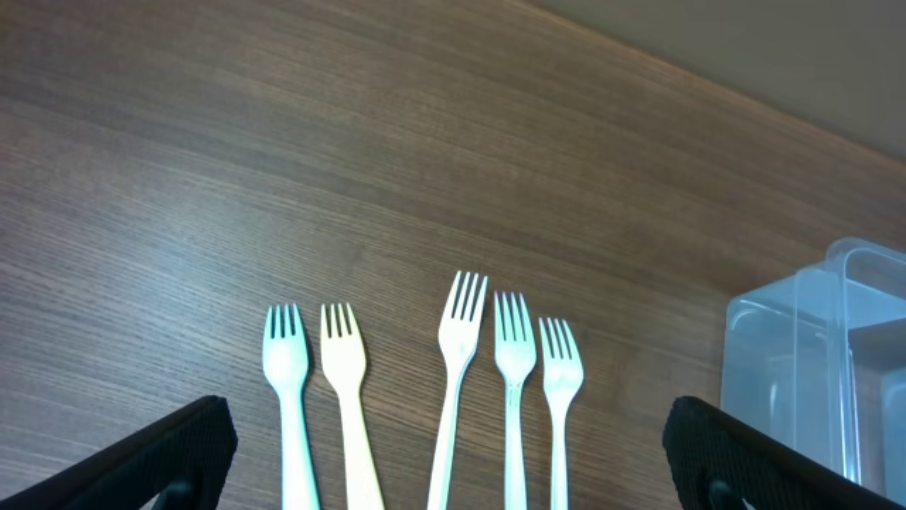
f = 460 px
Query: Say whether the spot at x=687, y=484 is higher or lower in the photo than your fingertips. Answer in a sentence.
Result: The spot at x=687, y=484 is lower in the photo.
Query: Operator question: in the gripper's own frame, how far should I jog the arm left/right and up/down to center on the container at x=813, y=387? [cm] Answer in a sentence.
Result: The gripper should go 20.7 centimetres to the right and 11.0 centimetres down.
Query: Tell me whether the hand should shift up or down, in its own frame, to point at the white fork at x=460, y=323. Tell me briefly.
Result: Move the gripper down.
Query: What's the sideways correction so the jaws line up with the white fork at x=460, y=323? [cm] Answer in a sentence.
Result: I need to move sideways to line up with the white fork at x=460, y=323, and the move is 0.5 centimetres to the right.
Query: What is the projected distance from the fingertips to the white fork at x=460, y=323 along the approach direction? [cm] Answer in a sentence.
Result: Depth-wise, along the approach, the white fork at x=460, y=323 lies in front of the fingers by 18.5 centimetres.
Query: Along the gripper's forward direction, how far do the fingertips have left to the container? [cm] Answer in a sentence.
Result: The fingertips would draw even with the container after a forward move of 13.1 centimetres.
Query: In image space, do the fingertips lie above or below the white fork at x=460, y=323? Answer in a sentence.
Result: In the image, the fingertips are below the white fork at x=460, y=323.
